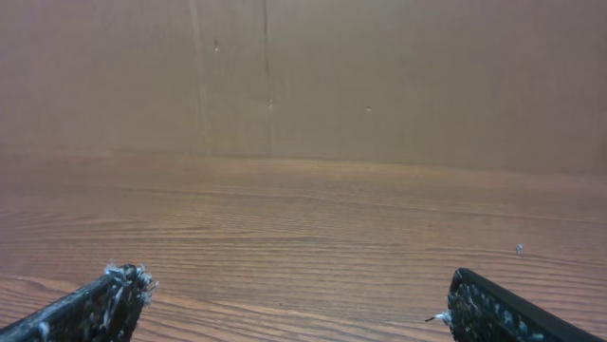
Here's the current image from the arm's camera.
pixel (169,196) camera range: 0.521 m
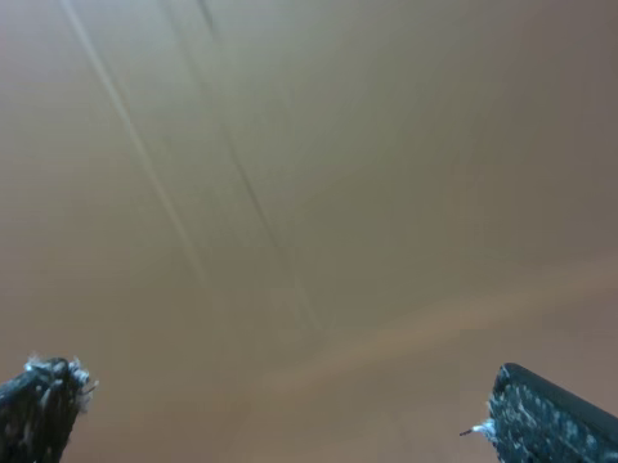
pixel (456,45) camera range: 0.561 m
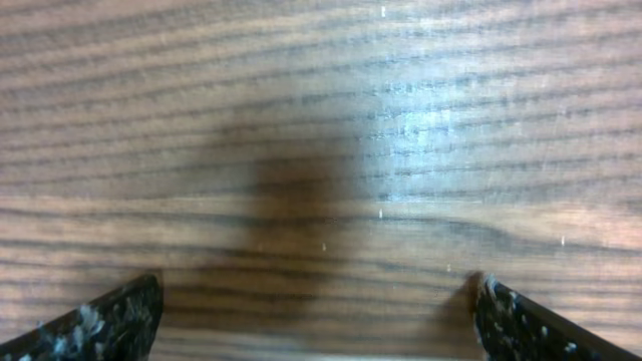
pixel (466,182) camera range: 0.096 m
